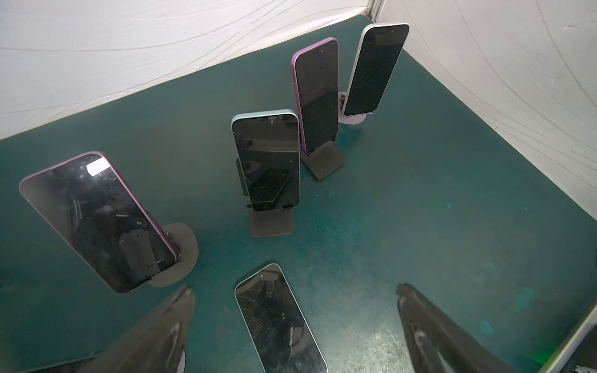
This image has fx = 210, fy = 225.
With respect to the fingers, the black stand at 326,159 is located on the right.
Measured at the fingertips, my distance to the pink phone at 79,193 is 9.6 inches.
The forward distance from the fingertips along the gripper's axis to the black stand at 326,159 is 11.9 inches.
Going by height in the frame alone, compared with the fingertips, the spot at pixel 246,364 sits lower.
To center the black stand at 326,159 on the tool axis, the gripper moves 2.5 inches to the right and 2.3 inches down.
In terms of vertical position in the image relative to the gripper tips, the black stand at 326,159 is further up.
